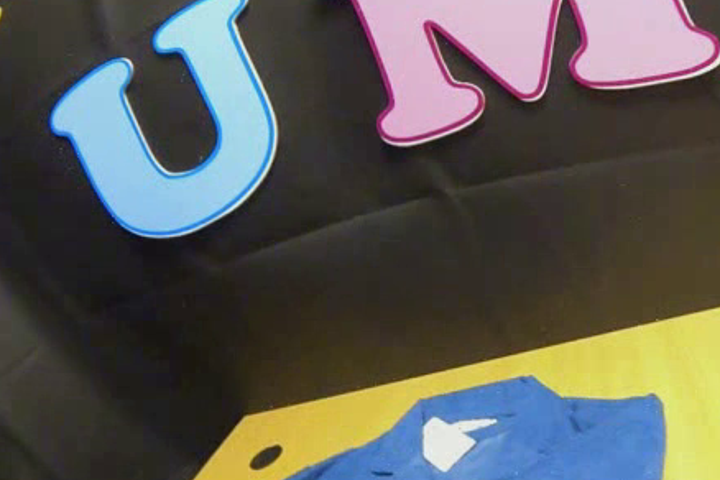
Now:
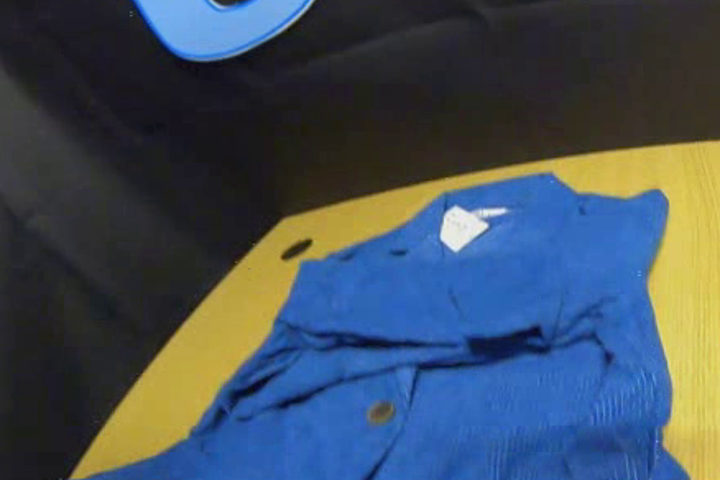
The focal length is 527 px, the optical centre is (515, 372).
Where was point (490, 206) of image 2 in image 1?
[472, 417]
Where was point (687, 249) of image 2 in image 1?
[690, 451]
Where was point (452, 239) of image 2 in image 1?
[438, 457]
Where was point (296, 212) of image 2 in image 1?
[260, 411]
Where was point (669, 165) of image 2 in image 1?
[649, 350]
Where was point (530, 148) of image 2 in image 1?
[503, 342]
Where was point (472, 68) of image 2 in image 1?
[438, 257]
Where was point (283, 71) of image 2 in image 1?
[237, 255]
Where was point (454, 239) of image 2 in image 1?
[440, 457]
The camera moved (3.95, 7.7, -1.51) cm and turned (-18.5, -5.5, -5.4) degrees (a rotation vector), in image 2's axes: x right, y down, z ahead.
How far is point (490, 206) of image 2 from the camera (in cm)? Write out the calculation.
In image 1: (472, 417)
Lens distortion: too large to triangulate
Depth: about 58.3 cm
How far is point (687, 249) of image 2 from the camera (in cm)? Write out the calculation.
In image 1: (690, 451)
Lens distortion: too large to triangulate
Depth: about 42.3 cm
